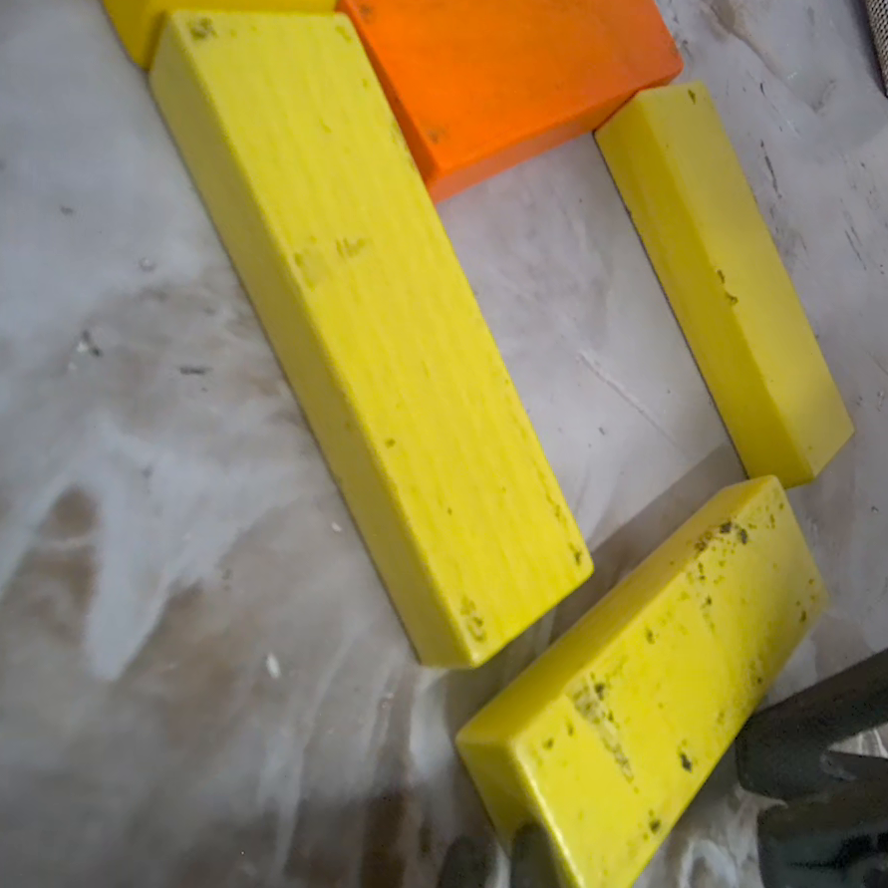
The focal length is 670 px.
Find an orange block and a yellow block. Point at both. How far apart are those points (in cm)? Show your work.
Orange block: at (514, 52), depth ≈ 12.0 cm
Yellow block: at (667, 143), depth ≈ 14.5 cm
Gap in the image plane ≈ 3.5 cm
Depth gap = 14.5 - 12.0 = 2.5 cm
Total distance = √(gap in the image plane² + depth gap²) = √(3.5² + 2.5²) = 4.3 cm
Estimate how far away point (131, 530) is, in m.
0.082
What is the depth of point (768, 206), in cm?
19.9
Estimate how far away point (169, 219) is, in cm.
9.2
